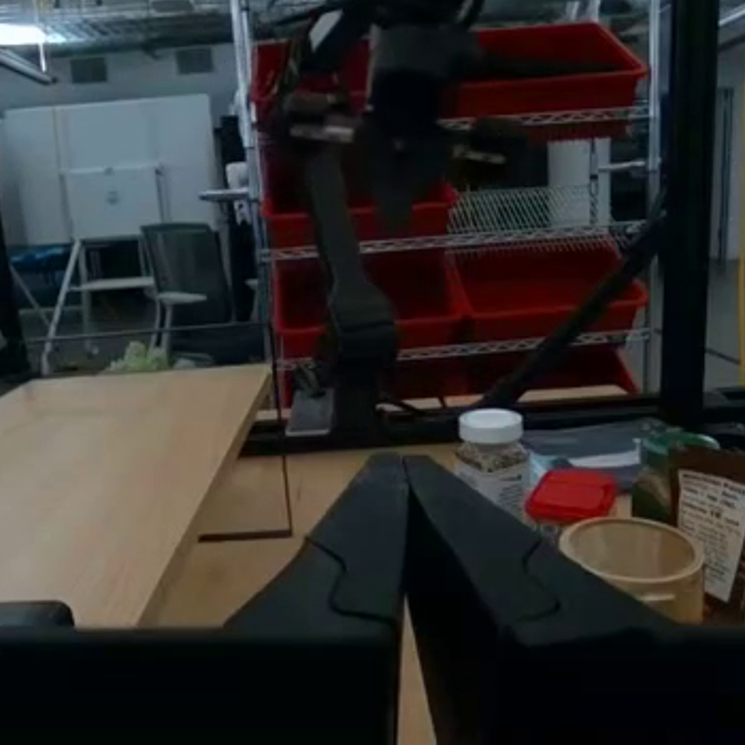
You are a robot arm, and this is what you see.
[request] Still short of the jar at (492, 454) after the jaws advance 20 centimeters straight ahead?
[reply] yes
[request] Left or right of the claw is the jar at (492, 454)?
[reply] right
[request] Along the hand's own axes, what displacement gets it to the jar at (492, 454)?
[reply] right 9.0 centimeters; down 16.5 centimeters; forward 33.7 centimeters
